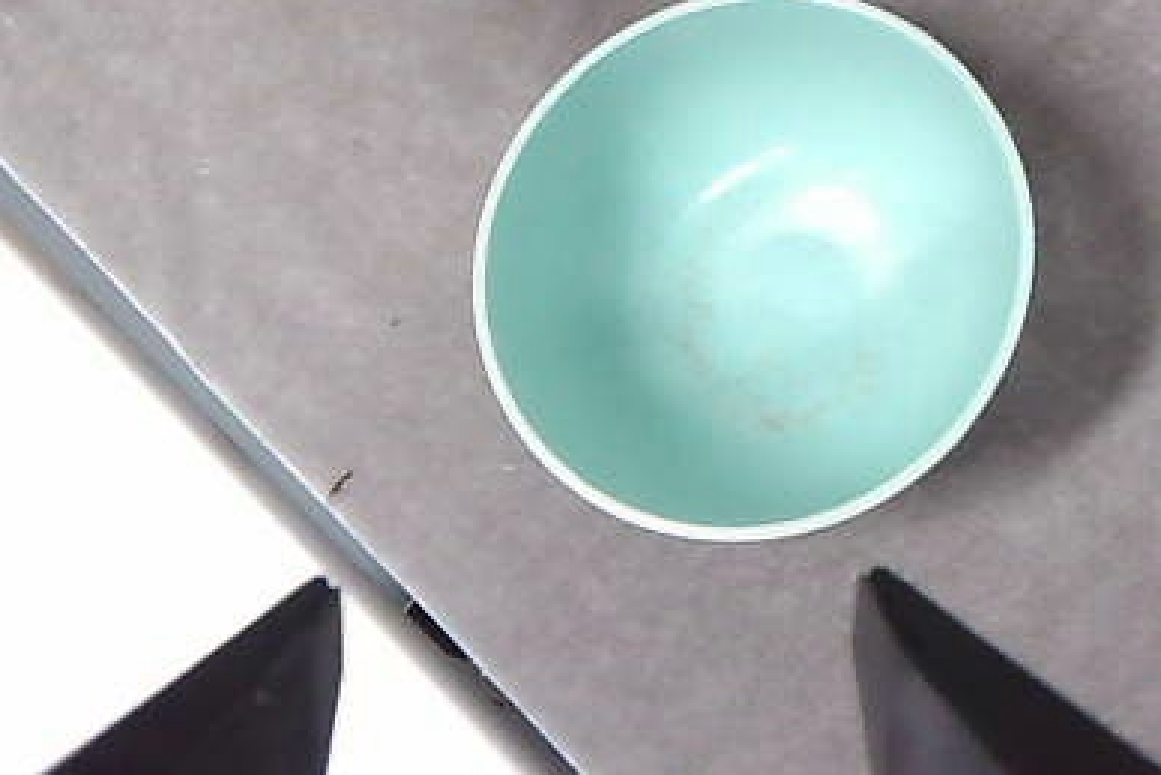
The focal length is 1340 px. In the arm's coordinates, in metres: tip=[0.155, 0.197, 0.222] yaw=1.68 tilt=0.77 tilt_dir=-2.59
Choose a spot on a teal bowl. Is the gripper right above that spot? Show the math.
Teal bowl: at (758, 231)
Spot straight below the gripper: (941, 689)
Gap right in the image ≈ -0.035 m
Gap up in the image ≈ 0.109 m
Image right, in the arm's axes = (cos(yaw), sin(yaw)) = (cos(1.68), sin(1.68)) = (-0.109, 0.994)
Image up, in the arm's axes = (-sin(yaw), cos(yaw)) = (-0.994, -0.109)
Move = gap right × image right + gap up × image up = -0.035 × (-0.109, 0.994) + 0.109 × (-0.994, -0.109) = (-0.105, -0.047) m
Goal = tip + move = (0.155, 0.197) + (-0.105, -0.047) = (0.050, 0.150) m
Length of the move = √((-0.105)² + (-0.047)²) = 0.115 m
Lined up (within 0.02 m)? 0.115 ≥ 0.02, so no
